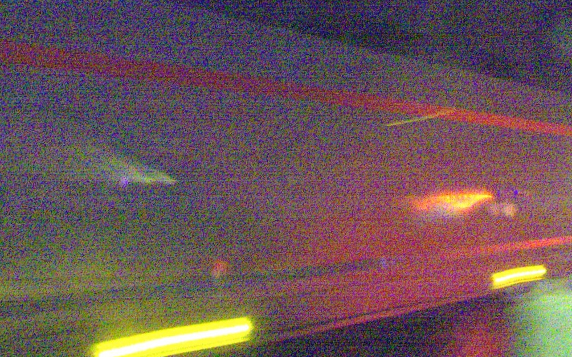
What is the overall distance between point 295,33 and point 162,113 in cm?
77

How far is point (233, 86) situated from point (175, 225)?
2.01 feet

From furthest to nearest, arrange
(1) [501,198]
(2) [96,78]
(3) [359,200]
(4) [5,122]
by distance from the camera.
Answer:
(1) [501,198], (3) [359,200], (2) [96,78], (4) [5,122]

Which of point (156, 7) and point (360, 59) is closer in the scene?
point (156, 7)

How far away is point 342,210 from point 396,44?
936mm

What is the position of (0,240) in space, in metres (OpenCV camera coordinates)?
(-0.91, 0.19, 1.87)

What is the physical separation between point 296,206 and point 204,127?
59cm

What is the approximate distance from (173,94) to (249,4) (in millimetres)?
542

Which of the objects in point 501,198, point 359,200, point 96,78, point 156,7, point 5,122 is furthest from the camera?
point 501,198

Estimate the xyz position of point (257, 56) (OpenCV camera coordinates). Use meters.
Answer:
(-0.12, -0.52, 2.50)

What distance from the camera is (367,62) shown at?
2923mm

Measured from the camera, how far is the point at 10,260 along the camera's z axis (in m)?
1.88

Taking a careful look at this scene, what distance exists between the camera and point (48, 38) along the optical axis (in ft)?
6.51

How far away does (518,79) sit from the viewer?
376cm

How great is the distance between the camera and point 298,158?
264cm

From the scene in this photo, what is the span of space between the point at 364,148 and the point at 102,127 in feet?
4.41

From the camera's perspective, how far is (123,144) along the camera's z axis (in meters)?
2.14

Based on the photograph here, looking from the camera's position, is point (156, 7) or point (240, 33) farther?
point (240, 33)

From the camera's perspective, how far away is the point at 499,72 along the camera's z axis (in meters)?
3.70

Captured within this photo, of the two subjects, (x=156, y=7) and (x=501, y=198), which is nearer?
(x=156, y=7)

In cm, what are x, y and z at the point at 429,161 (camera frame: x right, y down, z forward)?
(83, -9, 322)

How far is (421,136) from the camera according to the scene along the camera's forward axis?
3.19 metres

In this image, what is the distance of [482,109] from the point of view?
3536mm
